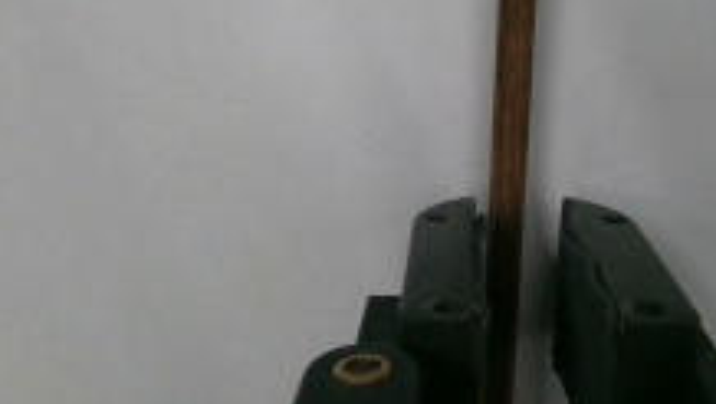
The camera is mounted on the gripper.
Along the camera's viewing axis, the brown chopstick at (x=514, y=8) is 0.102 m out.
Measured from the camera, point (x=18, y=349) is 0.119 m away.
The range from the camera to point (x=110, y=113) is 0.115 m.
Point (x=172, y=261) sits 0.114 m from the camera.
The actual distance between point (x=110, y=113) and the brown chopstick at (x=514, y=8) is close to 0.063 m.
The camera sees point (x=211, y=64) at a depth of 0.112 m.
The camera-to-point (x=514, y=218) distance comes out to 0.101 m.
